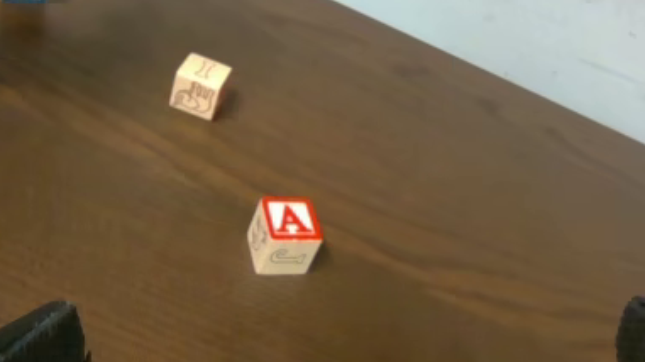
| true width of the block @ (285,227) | 4cm. |
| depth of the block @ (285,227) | 29cm. |
